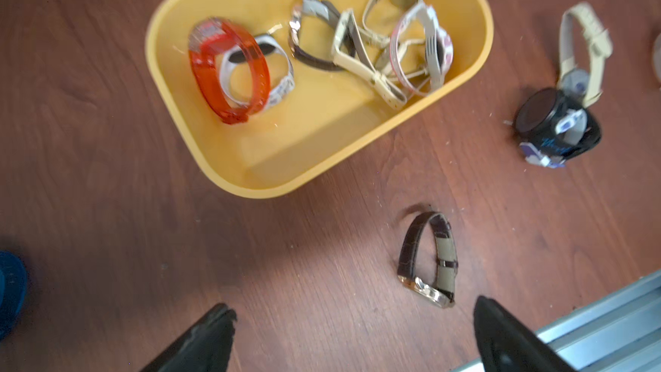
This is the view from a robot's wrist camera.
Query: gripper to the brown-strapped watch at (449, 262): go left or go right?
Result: Right.
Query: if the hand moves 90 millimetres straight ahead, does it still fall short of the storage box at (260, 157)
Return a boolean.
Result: True
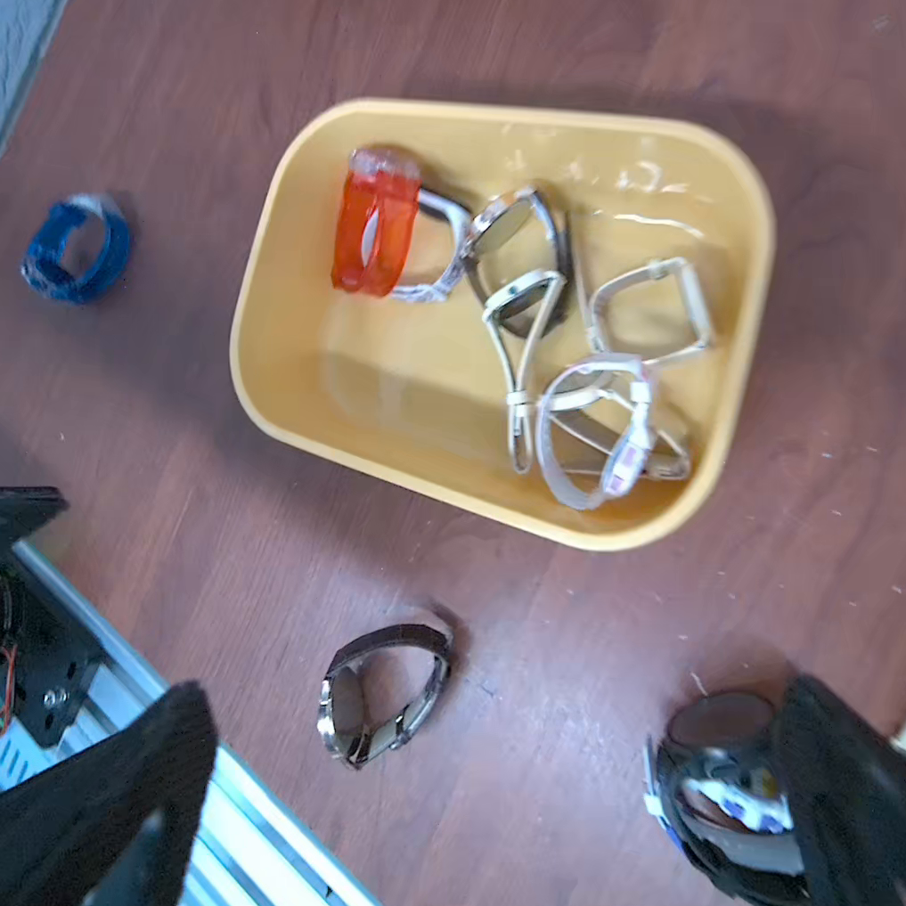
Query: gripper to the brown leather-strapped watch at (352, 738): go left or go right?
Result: Left.
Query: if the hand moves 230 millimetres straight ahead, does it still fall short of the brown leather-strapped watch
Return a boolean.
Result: False
